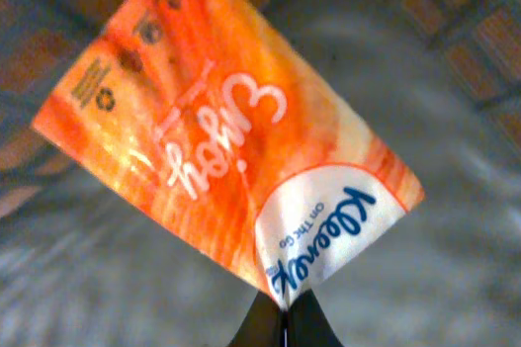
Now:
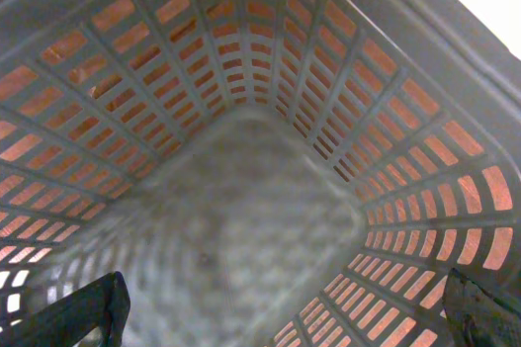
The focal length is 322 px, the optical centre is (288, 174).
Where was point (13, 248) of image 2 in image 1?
out of view
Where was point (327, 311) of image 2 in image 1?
out of view
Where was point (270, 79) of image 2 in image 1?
out of view
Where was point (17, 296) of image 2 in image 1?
out of view
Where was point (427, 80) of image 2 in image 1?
out of view
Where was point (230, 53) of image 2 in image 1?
out of view
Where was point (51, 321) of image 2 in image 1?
on the gripper
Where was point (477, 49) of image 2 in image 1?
out of view
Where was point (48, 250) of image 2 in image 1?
out of view
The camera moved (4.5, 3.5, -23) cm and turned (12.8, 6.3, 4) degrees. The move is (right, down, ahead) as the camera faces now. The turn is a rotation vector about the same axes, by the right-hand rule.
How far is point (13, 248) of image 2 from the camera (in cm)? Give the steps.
Match in image 1: out of view, so can't triangulate
Depth by eye ≈ 30.1 cm
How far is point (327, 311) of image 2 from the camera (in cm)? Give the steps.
Match in image 1: out of view, so can't triangulate
Depth by eye ≈ 29.9 cm
